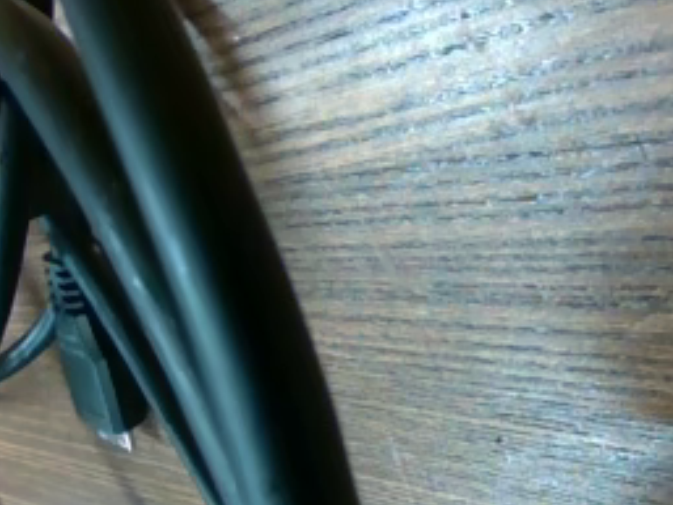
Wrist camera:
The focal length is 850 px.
(1) depth check: pixel column 24, row 304 vs pixel column 470, row 58, which is farther
Answer in a sentence.
Solution: Pixel column 24, row 304 is the farther one.
(2) Need depth of pixel column 357, row 226 from the camera. Roughly is fine. Tell me briefly.
Solution: 12 centimeters or so.
(3) Is the distance from the camera to pixel column 45, row 393 smaller than the distance from the camera to pixel column 530, row 121? True or false?
Solution: false
